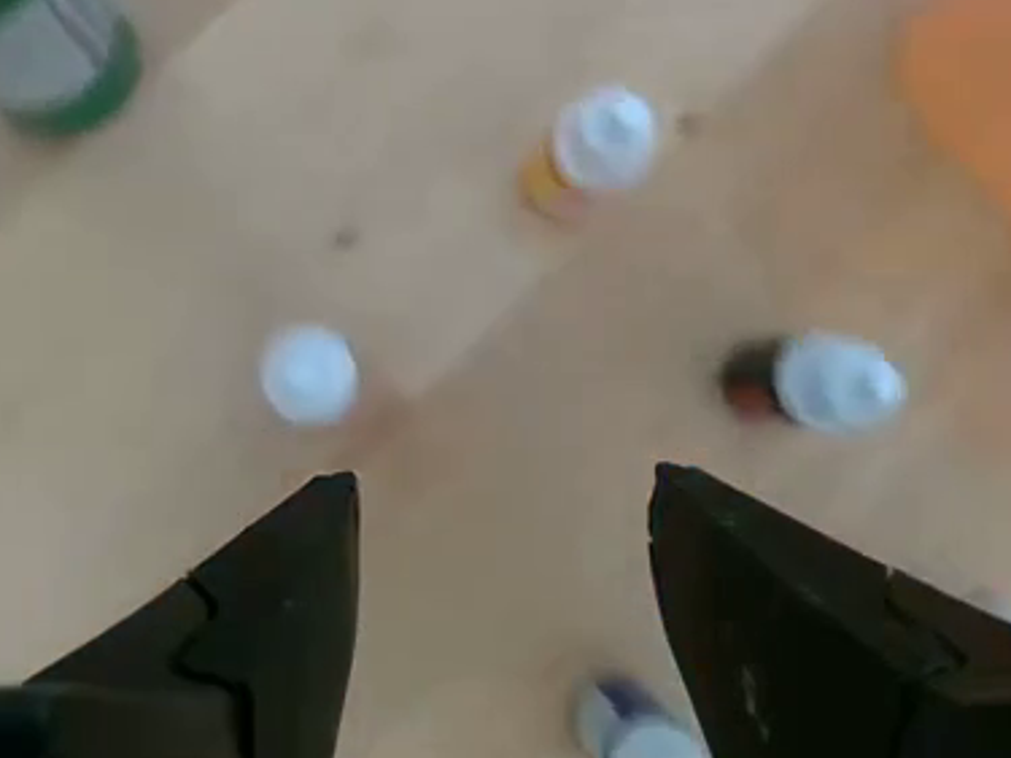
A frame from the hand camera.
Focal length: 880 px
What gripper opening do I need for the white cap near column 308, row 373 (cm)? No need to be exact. Around 2 centimetres across.
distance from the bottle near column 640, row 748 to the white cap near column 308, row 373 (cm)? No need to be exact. The distance is about 10 centimetres.
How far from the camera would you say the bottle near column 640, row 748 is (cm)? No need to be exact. The depth is 17 centimetres.
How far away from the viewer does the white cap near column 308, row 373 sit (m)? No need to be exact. About 0.18 metres from the camera.
